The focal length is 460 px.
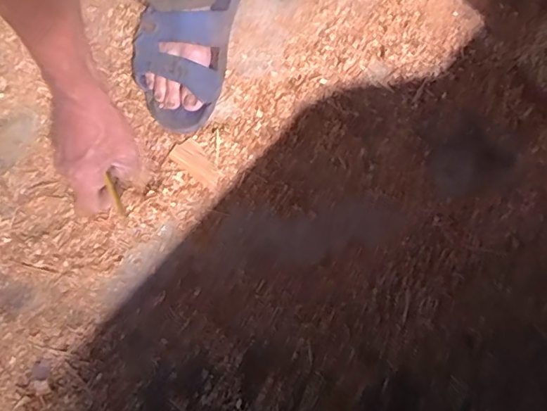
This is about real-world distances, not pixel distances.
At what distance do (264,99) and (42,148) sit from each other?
277 mm

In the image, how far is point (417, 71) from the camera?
599mm

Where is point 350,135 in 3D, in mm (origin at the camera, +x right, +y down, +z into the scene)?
(95, -86, 572)

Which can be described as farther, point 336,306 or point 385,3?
point 385,3

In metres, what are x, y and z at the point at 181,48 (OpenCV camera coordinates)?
(-0.108, -0.185, 0.548)

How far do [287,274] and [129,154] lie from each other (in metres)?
0.218

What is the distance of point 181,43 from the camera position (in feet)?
1.792

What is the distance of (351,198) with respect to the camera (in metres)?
0.559

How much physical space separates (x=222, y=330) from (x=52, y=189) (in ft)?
0.854

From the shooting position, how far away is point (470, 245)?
0.539 meters

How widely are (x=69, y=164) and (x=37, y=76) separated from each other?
0.689 ft

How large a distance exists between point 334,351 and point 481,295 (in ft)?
0.588

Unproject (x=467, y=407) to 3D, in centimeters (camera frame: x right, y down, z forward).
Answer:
(20.5, 21.4, 49.3)

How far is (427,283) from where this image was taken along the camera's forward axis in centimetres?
53.1

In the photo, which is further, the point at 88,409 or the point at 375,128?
the point at 375,128

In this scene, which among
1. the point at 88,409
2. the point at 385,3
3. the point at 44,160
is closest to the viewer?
the point at 88,409

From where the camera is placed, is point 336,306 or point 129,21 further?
point 129,21

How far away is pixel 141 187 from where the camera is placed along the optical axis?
1.838 ft

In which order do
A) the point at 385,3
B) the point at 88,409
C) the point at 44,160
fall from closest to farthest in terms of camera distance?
1. the point at 88,409
2. the point at 44,160
3. the point at 385,3

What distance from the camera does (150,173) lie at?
0.557 meters

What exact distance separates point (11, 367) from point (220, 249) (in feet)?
0.844

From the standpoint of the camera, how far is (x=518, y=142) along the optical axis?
57.1 centimetres

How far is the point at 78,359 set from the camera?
50.8cm
